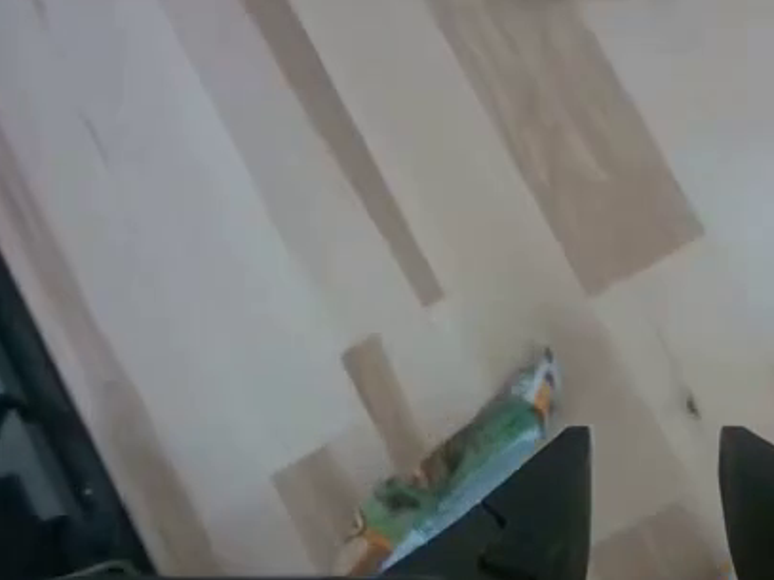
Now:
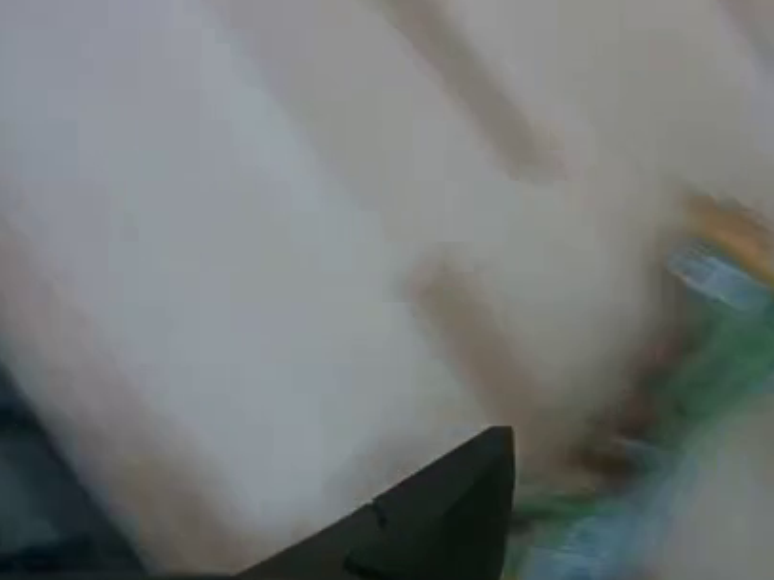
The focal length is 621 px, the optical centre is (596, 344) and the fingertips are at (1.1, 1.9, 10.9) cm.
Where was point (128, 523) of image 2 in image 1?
[133, 505]
